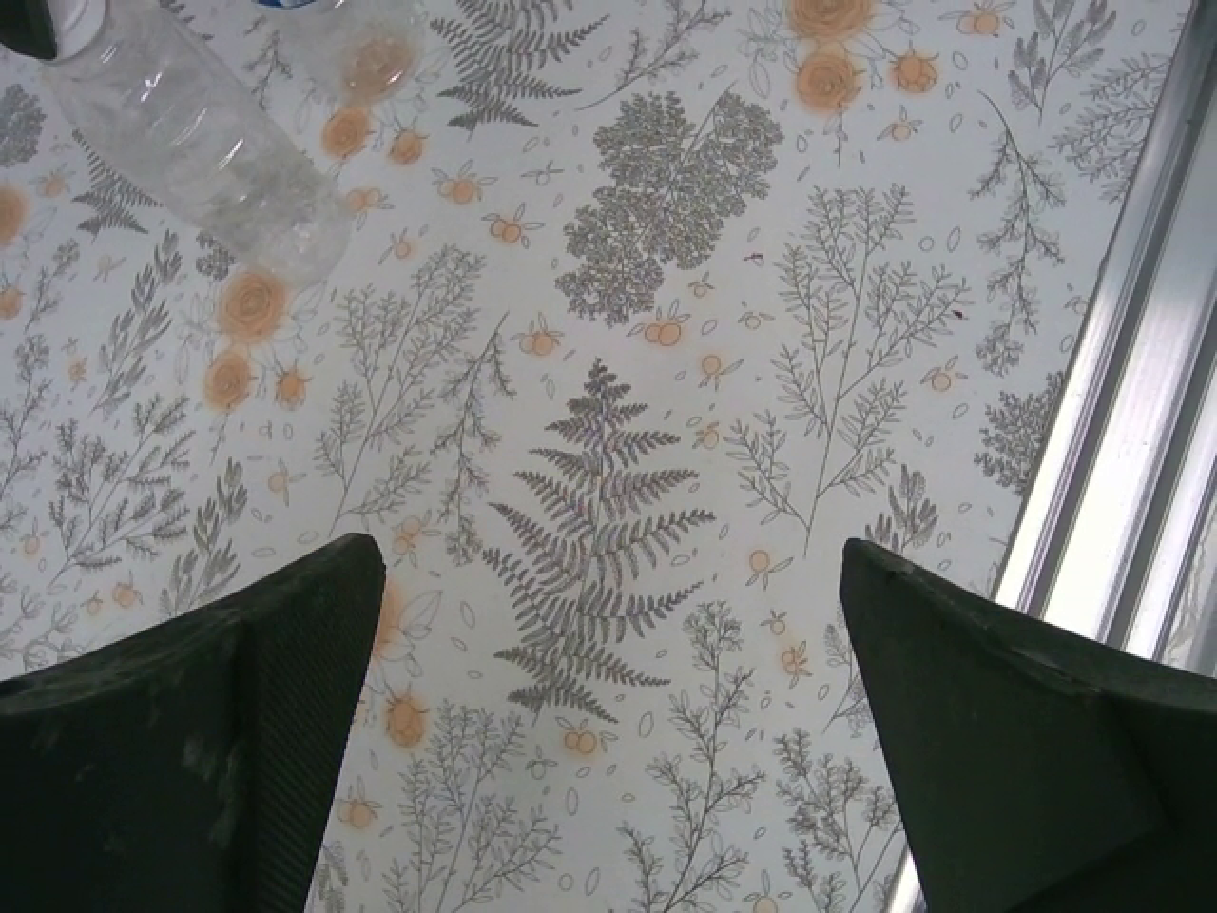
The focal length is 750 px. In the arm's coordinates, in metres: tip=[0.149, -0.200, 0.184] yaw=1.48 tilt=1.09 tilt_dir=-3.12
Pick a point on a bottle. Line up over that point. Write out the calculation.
Bottle: pixel (141, 86)
Going straight down, the gripper lands at: (699, 585)
Error right in the picture ≈ -0.185 m
Error up in the picture ≈ 0.176 m
Picture right, in the arm's axes = (cos(yaw), sin(yaw)) = (cos(1.48), sin(1.48)) = (0.091, 0.996)
Picture up, in the arm's axes = (-sin(yaw), cos(yaw)) = (-0.996, 0.091)
Move = error right × picture right + error up × picture up = -0.185 × (0.091, 0.996) + 0.176 × (-0.996, 0.091) = (-0.192, -0.168) m
New position = tip + move = (0.149, -0.200) + (-0.192, -0.168) = (-0.043, -0.368) m
Length of the move = √((-0.192)² + (-0.168)²) = 0.255 m
Lined up already (within 0.02 m)? 0.255 ≥ 0.02, so no
